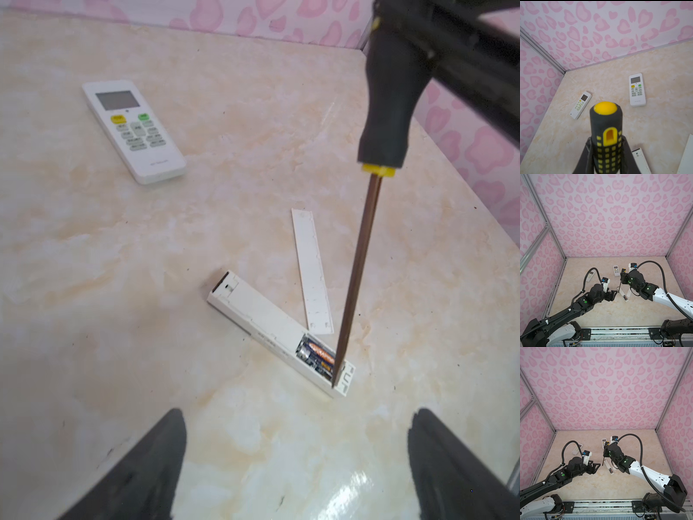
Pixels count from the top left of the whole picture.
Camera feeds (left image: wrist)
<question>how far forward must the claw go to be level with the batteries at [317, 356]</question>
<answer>14.1 centimeters ahead.</answer>
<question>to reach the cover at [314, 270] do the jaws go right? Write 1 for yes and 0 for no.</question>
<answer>1</answer>
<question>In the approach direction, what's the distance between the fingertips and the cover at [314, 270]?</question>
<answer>Around 23.6 centimeters forward.</answer>
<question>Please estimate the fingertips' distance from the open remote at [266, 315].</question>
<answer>Approximately 17.5 centimeters.</answer>
